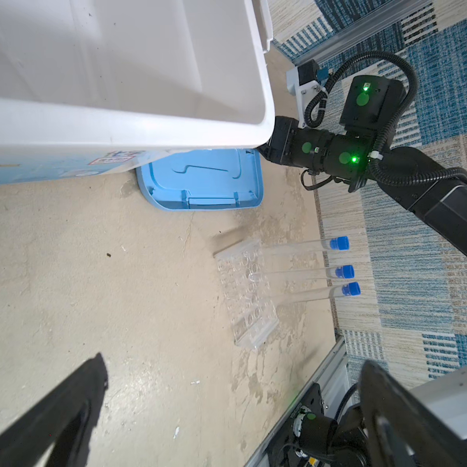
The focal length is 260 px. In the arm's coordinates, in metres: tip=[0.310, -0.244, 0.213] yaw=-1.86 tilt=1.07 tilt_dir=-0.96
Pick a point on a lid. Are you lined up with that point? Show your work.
Lid: at (204, 179)
Where the gripper would land if lowered straight down: (49, 339)
Error right in the picture ≈ 0.156 m
Error up in the picture ≈ 0.188 m
Picture right, in the arm's axes = (cos(yaw), sin(yaw)) = (cos(-1.86), sin(-1.86)) = (-0.285, -0.958)
Picture up, in the arm's axes = (-sin(yaw), cos(yaw)) = (0.958, -0.285)
Move = error right × picture right + error up × picture up = 0.156 × (-0.285, -0.958) + 0.188 × (0.958, -0.285) = (0.136, -0.203) m
Target = tip + move = (0.310, -0.244) + (0.136, -0.203) = (0.446, -0.447) m
Length of the move = √(0.136² + (-0.203)²) = 0.244 m
Lined up (within 0.02 m)? 0.244 ≥ 0.02, so no
